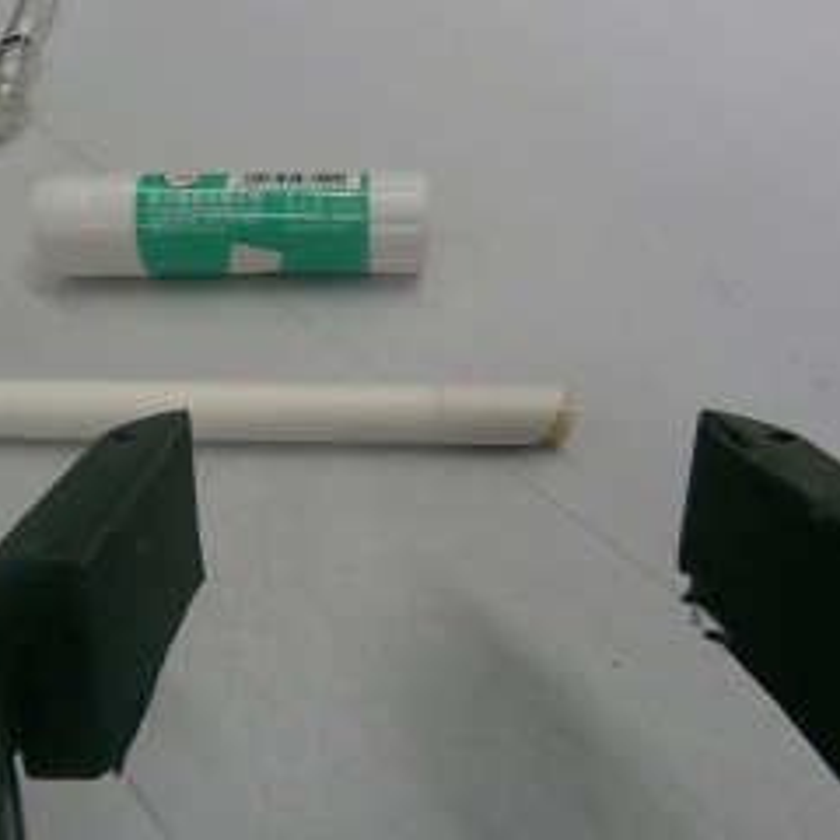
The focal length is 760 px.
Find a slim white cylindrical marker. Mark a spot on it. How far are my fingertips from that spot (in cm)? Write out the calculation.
Where the fingertips would meet: pixel (433, 463), depth ~ 11.2 cm
Slim white cylindrical marker: pixel (460, 414), depth ~ 16.3 cm
Ahead = object depth - fingertip depth = 16.3 - 11.2 = 5.1 cm
Right of the fingertips ~ 1.0 cm
Down from the fingertips ~ -0.7 cm
Straight-line distance = sqrt(ahead**2 + right**2 + down**2) = sqrt(5.1**2 + 1.0**2 + (-0.7)**2) = 5.2 cm
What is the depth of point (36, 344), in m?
0.189
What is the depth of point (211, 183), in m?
0.188
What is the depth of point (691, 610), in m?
0.146
